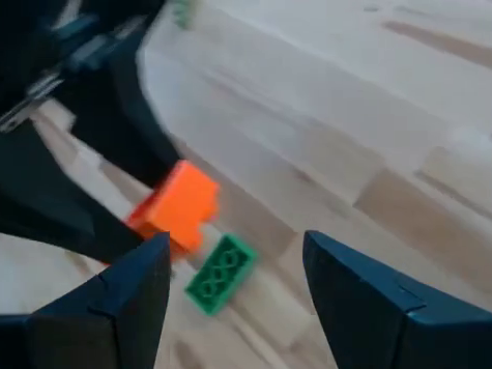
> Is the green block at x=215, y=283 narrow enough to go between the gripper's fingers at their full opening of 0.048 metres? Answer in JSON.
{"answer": true}
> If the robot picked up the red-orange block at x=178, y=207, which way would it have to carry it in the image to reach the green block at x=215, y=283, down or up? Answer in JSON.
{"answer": "down"}
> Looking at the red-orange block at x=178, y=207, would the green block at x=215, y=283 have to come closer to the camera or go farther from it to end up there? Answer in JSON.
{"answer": "closer"}
